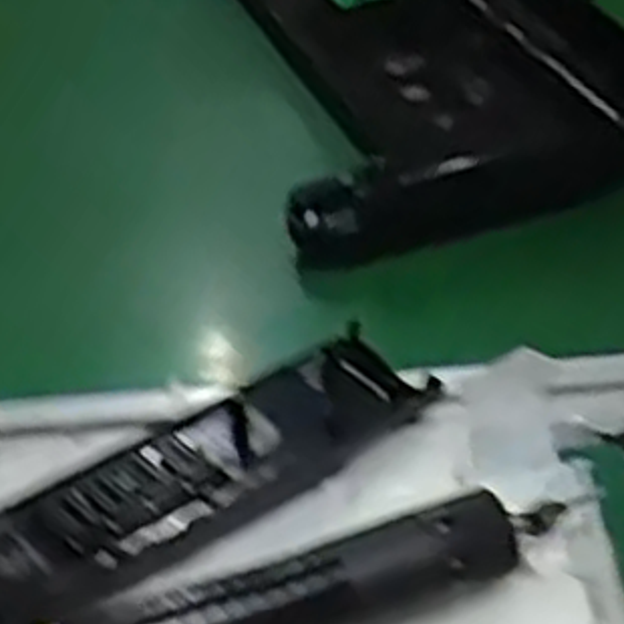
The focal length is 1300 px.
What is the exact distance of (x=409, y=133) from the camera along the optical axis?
0.753 metres

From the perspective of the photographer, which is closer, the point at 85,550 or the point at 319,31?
the point at 85,550

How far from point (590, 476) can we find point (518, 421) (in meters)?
0.045

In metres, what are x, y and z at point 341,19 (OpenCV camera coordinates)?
(0.017, -0.180, 0.838)

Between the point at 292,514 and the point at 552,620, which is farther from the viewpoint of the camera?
the point at 292,514

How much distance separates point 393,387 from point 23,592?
0.176 meters

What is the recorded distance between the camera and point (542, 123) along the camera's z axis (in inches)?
29.97

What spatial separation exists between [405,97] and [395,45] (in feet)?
0.190

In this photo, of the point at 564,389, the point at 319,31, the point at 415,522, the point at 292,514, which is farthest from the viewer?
the point at 319,31

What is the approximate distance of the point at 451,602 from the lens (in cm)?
42.9

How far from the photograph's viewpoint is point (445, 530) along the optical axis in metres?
0.436

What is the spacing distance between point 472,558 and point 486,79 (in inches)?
16.84

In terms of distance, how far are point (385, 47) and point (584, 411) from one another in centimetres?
33.5

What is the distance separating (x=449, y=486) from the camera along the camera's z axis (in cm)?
48.8

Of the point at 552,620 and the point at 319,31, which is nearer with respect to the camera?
the point at 552,620

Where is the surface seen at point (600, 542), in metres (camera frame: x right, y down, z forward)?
(0.103, 0.083, 0.469)

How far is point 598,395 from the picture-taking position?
21.20 inches

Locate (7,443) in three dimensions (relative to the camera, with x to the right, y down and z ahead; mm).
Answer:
(-127, 55, 534)

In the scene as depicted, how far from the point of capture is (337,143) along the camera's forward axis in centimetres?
74.5

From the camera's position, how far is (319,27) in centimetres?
81.7

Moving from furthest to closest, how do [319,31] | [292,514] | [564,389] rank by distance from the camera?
1. [319,31]
2. [564,389]
3. [292,514]

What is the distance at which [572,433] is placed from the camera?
1.724ft

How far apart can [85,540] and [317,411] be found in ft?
0.363
